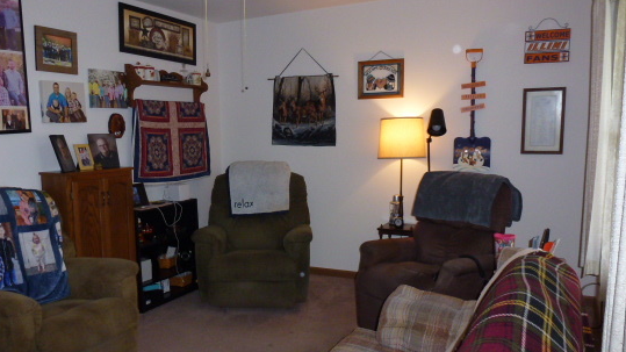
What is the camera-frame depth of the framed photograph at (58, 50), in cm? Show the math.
Opposite edges: (56, 28), (56, 73)
Actual size across the line of sight ≈ 30.3 cm
Apparent size = 73 - 28 = 45 px
Focal length ≈ 520 px
Distance = focal length · actual size / apparent size = 520 · 30.3 / 45 = 350.1 cm
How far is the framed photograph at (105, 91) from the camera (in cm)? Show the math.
Opposite edges: (88, 89), (126, 89)
Actual size across the line of sight ≈ 29.3 cm
Apparent size = 126 - 88 = 38 px
Distance = focal length · actual size / apparent size = 520 · 29.3 / 38 = 400.9 cm
